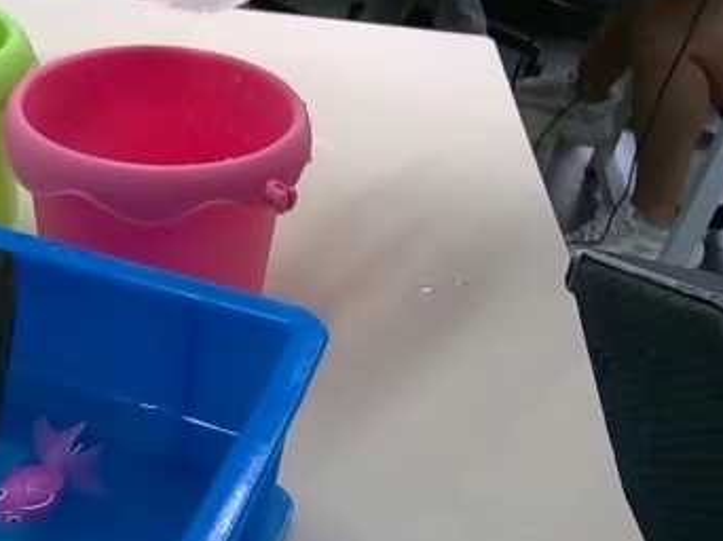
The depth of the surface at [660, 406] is 8.5 cm.
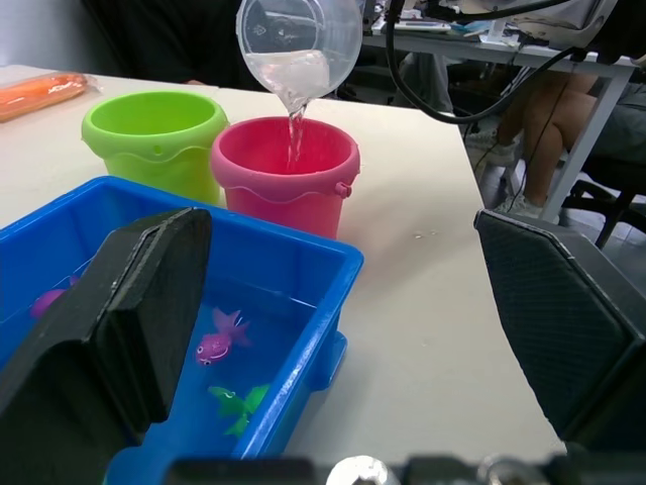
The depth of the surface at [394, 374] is 24.2 cm.
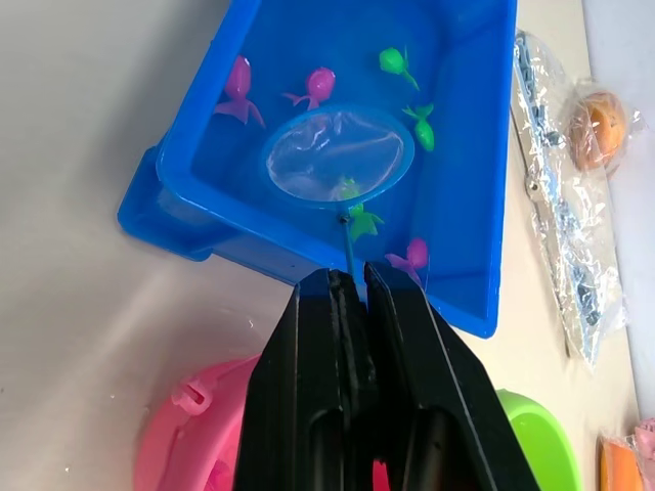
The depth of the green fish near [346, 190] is 18.6 cm.
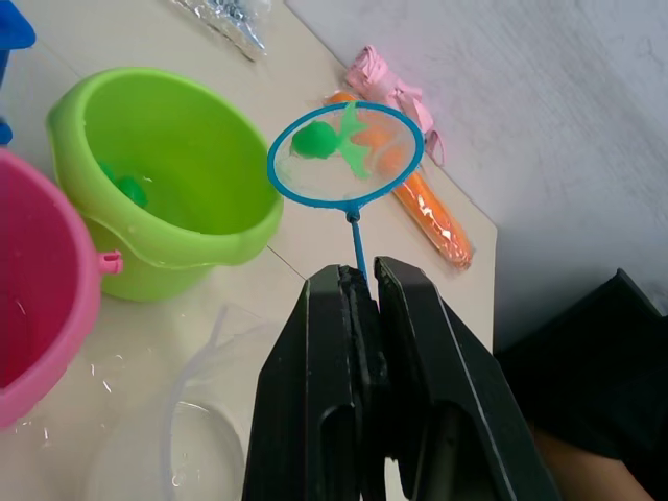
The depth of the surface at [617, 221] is 66.7 cm.
